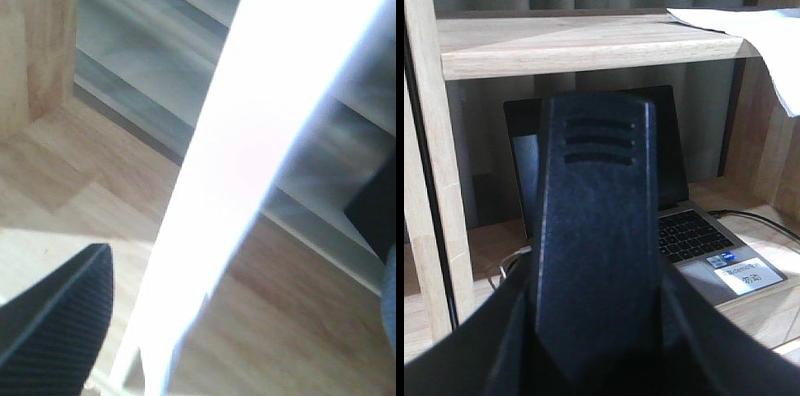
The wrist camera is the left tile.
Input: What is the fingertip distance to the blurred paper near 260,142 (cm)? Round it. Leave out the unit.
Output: 4
